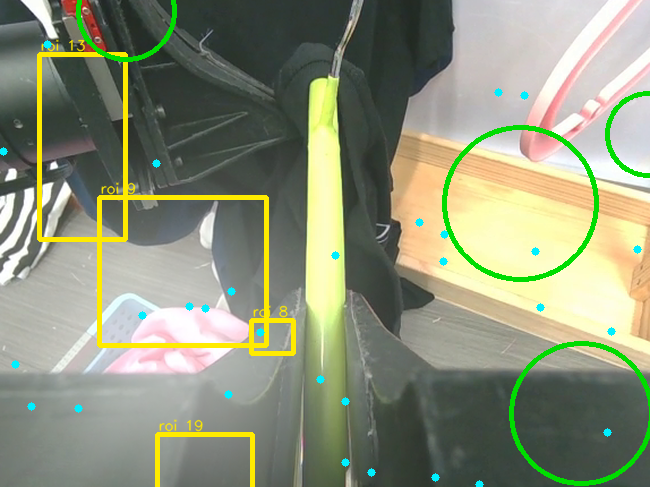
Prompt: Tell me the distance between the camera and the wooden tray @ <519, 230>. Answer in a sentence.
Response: From where the picture was taken, the wooden tray @ <519, 230> is about 63 cm away.

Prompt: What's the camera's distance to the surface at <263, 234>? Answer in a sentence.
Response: The camera sees the surface at <263, 234> at a depth of 48 cm.

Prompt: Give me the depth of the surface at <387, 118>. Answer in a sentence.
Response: The camera sees the surface at <387, 118> at a depth of 53 cm.

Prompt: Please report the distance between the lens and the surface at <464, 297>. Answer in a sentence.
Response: The surface at <464, 297> sits 56 cm from the camera.

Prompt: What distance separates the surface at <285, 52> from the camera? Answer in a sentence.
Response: From where the picture was taken, the surface at <285, 52> is about 42 cm away.

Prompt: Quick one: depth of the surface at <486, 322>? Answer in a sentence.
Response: In this image, the depth of the surface at <486, 322> is roughly 56 cm.

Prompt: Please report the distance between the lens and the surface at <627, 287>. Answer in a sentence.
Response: The z-distance from the camera to the surface at <627, 287> is 57 cm.

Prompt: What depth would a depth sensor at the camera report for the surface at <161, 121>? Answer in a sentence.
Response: The camera depth at the surface at <161, 121> is 21 cm.

